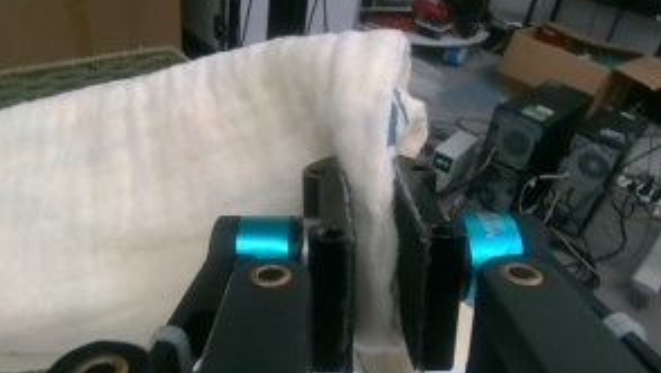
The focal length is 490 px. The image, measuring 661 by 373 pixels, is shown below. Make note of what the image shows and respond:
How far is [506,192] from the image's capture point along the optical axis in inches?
62.36

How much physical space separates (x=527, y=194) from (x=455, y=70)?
4.257 ft

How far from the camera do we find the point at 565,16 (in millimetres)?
2959

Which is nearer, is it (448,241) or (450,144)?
(448,241)

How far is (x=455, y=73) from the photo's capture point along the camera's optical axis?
268.8 centimetres

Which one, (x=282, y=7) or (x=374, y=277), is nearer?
(x=374, y=277)

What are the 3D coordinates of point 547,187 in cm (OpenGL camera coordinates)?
(69.2, -0.3, -158.0)

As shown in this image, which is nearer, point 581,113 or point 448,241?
point 448,241

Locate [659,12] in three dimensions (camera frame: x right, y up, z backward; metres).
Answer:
(1.542, 0.818, -2.319)

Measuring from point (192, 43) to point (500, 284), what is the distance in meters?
2.530

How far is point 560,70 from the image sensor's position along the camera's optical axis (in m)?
2.284

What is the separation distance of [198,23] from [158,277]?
7.676 ft

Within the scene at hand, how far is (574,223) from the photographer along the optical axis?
156.9 cm

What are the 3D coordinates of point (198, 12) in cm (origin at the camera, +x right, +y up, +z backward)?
(-61.5, 81.5, -224.8)

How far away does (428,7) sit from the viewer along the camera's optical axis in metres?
2.699

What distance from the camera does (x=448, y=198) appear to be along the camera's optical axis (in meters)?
1.692

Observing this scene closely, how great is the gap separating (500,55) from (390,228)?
319.9 cm

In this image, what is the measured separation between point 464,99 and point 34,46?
6.041ft

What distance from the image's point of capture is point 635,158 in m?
2.061

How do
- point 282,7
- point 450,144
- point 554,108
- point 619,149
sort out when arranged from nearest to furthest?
point 282,7 < point 619,149 < point 554,108 < point 450,144

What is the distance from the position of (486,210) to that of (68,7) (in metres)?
1.561

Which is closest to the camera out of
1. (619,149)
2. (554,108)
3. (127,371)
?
(127,371)

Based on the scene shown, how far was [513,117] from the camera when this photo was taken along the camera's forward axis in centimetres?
148.5
